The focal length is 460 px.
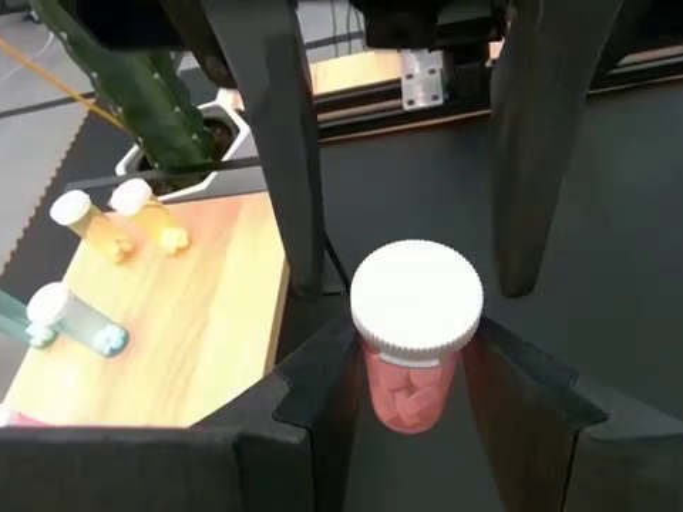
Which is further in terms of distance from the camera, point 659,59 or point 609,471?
point 659,59

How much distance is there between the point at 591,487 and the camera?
53mm

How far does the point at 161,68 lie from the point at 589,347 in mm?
423

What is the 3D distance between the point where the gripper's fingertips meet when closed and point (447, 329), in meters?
0.02

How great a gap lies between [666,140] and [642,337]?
229mm

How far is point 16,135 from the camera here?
2.68m

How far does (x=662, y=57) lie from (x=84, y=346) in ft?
2.10

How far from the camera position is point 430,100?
56.6 cm

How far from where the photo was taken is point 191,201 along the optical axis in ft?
1.29

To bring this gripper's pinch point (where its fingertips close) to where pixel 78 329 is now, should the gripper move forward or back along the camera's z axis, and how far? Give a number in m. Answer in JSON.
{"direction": "forward", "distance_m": 0.189}

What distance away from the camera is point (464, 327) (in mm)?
85

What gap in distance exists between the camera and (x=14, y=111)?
2.82 meters

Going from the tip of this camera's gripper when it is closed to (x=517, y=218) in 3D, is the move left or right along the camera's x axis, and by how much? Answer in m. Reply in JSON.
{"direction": "right", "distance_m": 0.018}

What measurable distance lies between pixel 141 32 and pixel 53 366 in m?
0.28

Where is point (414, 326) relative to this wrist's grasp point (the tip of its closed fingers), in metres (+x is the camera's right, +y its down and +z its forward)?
(-0.002, -0.007, -0.022)

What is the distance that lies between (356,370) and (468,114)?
0.53 meters

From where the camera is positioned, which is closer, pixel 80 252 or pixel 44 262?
pixel 80 252

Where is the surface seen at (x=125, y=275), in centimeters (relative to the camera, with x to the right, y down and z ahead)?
(-16.6, 1.5, 36.4)

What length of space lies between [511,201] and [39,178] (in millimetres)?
2770

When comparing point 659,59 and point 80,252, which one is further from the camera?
point 659,59

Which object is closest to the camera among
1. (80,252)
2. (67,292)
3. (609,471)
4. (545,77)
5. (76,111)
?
(609,471)

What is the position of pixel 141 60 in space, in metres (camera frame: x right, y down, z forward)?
(-0.156, -0.153, 0.369)

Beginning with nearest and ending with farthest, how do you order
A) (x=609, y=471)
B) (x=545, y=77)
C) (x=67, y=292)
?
(x=609, y=471)
(x=545, y=77)
(x=67, y=292)

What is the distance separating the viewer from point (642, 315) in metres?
0.37

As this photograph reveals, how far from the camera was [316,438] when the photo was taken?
0.209 feet

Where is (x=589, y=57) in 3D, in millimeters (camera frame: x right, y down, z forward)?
(48, -38, 86)

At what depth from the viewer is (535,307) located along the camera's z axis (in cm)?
40.1
